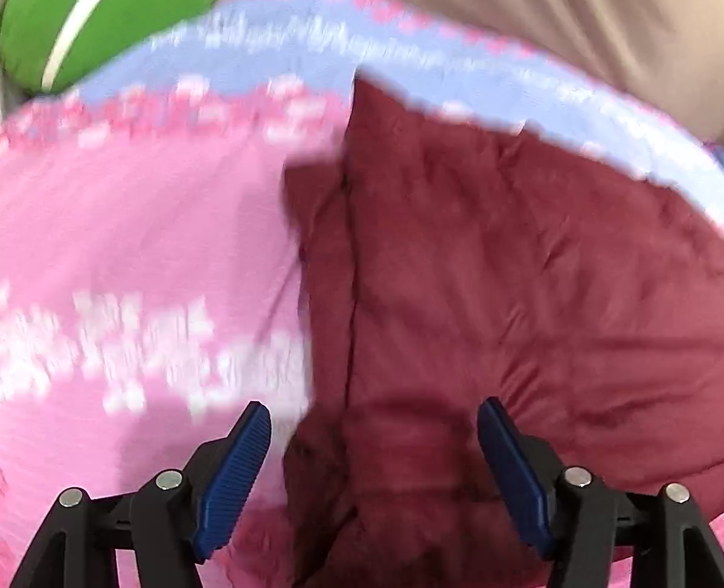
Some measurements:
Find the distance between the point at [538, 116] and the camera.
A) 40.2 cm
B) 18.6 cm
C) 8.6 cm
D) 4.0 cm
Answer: A)
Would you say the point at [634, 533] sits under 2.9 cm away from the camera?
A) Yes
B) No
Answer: B)
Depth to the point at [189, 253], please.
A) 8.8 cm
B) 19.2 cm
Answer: B)
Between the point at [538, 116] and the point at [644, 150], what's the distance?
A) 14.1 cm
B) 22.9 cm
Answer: B)
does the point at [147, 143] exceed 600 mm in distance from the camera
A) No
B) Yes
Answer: A)
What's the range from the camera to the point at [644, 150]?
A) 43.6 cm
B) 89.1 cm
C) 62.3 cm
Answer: A)
